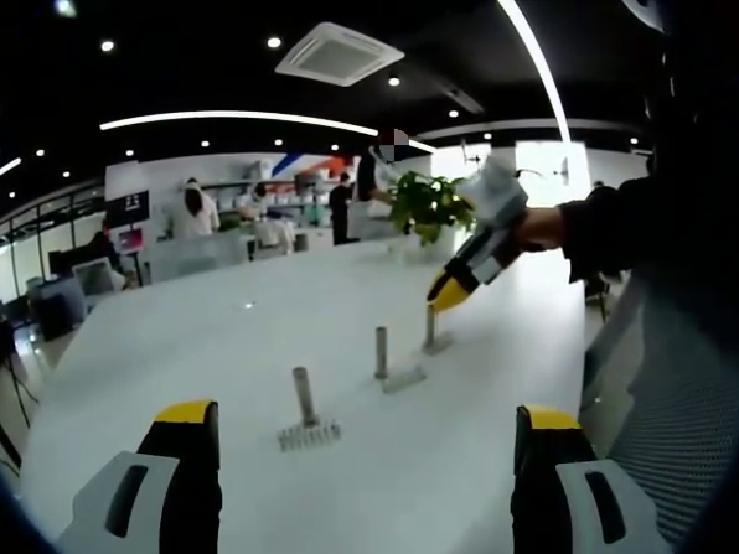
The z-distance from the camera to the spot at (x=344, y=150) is 525 centimetres.
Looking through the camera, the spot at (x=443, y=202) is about 84 centimetres away.
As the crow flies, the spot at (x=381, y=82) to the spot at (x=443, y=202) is 322 centimetres.
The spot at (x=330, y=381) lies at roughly 27 centimetres from the camera.
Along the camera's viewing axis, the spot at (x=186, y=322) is 43 centimetres out.
